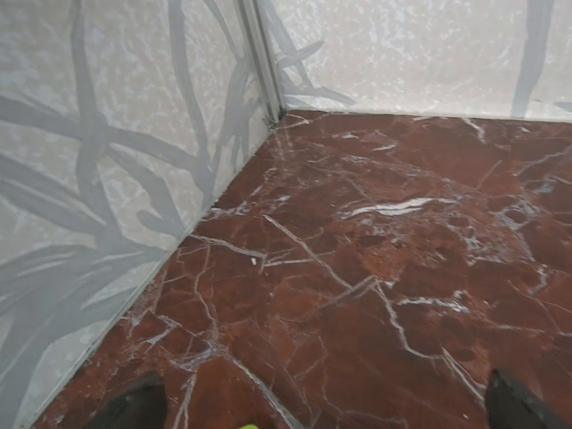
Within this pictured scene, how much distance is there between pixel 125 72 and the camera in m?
0.37

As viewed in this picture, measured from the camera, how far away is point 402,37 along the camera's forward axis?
436mm

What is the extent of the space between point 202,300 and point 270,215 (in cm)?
11.3

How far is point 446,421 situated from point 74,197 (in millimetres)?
373

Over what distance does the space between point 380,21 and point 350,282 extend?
34.9 cm

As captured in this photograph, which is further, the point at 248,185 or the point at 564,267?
the point at 248,185

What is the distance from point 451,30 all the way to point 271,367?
0.43 m

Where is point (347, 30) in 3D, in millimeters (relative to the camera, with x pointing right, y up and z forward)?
(92, 255, 465)

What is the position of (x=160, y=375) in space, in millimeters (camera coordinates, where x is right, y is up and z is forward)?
(-100, -122, 284)

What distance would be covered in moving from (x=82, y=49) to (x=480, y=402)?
0.44 m

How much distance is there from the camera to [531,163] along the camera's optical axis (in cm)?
33.8

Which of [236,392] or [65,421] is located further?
[65,421]

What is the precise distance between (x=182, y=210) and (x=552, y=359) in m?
0.43

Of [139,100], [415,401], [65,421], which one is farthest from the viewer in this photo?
[139,100]

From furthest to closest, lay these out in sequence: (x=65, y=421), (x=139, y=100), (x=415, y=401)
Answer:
(x=139, y=100) > (x=65, y=421) > (x=415, y=401)

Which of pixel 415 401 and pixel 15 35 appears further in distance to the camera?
pixel 15 35

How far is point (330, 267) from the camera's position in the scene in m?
0.31

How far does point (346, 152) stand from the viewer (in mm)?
433

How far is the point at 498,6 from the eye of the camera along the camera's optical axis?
1.189 ft

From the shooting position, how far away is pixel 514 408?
75 millimetres

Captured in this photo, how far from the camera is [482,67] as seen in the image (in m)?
0.41

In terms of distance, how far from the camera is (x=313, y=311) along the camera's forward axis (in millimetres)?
286

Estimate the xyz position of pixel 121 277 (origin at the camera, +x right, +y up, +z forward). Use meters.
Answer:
(-0.187, -0.067, 0.405)
